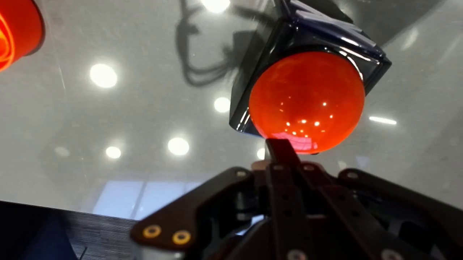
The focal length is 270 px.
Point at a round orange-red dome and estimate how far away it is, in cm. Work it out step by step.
Pixel: (308, 98)
Edge pixels: (259, 77), (357, 122)
Size in the image = √((357 − 259)² + (122 − 77)²) = 108 px
Actual size ≈ 7.8 cm
Distance = focal length × actual size ÷ size in the image = 270 × 7.8 ÷ 108 = 19.5 cm
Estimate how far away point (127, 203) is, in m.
0.465
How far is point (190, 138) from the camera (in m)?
0.361
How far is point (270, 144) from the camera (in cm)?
15.8
